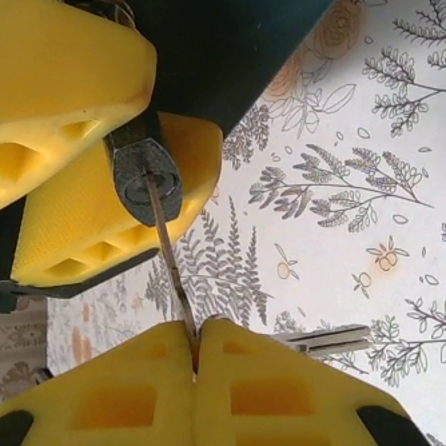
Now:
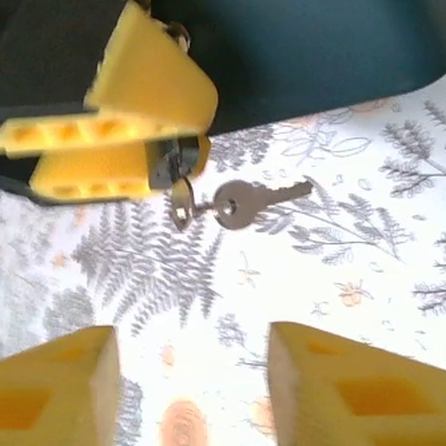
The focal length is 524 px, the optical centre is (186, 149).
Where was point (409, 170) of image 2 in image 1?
[400, 101]
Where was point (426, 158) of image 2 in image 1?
[413, 81]
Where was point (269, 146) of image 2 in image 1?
[269, 127]
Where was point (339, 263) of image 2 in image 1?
[365, 226]
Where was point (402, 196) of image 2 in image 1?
[402, 132]
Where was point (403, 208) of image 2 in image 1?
[407, 145]
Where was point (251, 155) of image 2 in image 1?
[257, 142]
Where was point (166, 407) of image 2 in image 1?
hidden
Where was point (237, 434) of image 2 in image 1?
hidden
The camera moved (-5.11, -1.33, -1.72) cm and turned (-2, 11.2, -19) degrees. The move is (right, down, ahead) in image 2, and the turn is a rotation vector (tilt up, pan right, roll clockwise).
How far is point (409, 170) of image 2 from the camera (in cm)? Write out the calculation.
Same point in image 1: (400, 101)
Lens distortion: small
Without the rotation = (400, 101) rotated by (2, -11.2, 19) degrees = (296, 138)
Shift in x = 296 − 409 = -113 px
Pixels from centre = 296 − 186 = 110 px
Depth = (focal length × move right − pixels from centre × move ahead) / shift = (524 × (-5.11) − 110 × (-1.72)) / (-113) = (-2677.64 − (-189.2)) / (-113) = -2488.44 / (-113) = 22.0 cm
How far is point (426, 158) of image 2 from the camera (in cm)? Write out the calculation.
Same point in image 1: (413, 81)
Lens distortion: small
Without the rotation = (413, 81) rotated by (2, -11.2, 19) degrees = (313, 124)
Shift in x = 313 − 426 = -113 px
Pixels from centre = 313 − 186 = 127 px
Depth = (focal length × move right − pixels from centre × move ahead) / shift = (524 × (-5.11) − 127 × (-1.72)) / (-113) = (-2677.64 − (-218.44)) / (-113) = -2459.2 / (-113) = 21.8 cm
